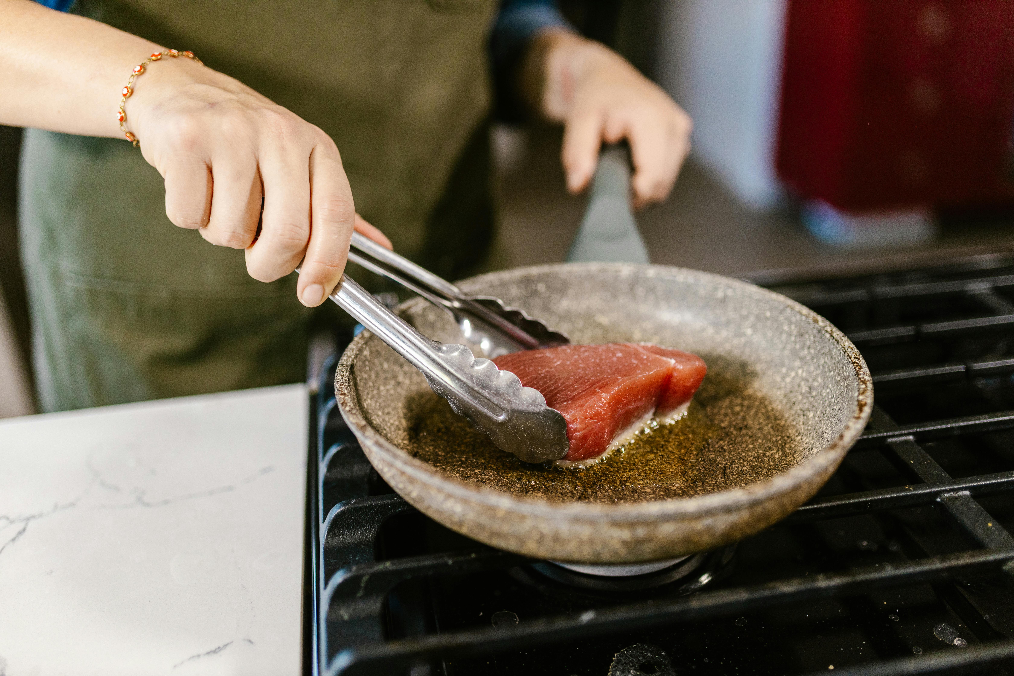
Q: How much is the width of the red fish fillet at (606, 387)?
A: 0.057 meters
Q: How far apart, point to point, are the beaded bracelet at (131, 86) and the red fish fillet at (606, 387)?
A: 0.301 meters
Q: Can you estimate how long the pan rim at (619, 510) is?
A: 0.219 meters
Q: depth check: the beaded bracelet at (131, 86) vs the pan rim at (619, 510), which is farther
A: The beaded bracelet
